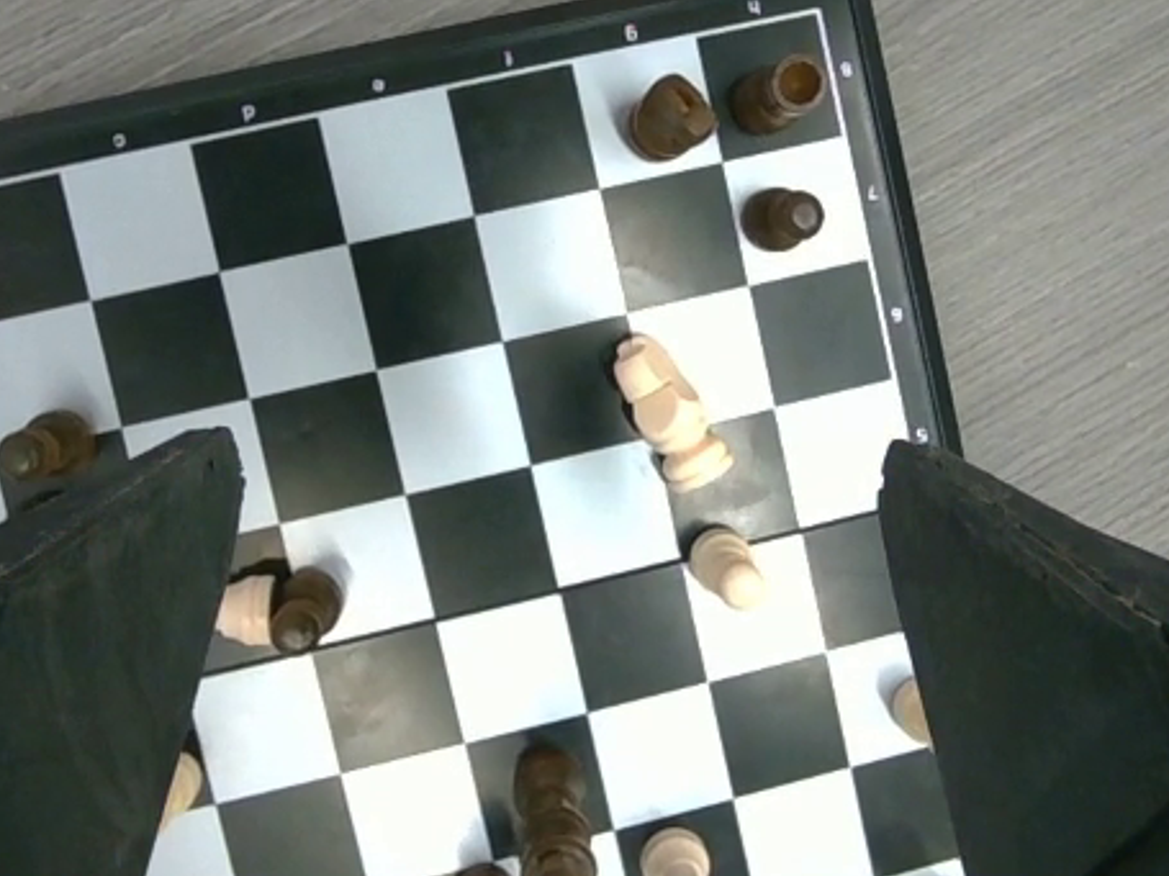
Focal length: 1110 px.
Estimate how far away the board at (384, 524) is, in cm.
27.7
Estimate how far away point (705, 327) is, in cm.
27.9
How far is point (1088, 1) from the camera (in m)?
0.30
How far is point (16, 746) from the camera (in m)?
0.09
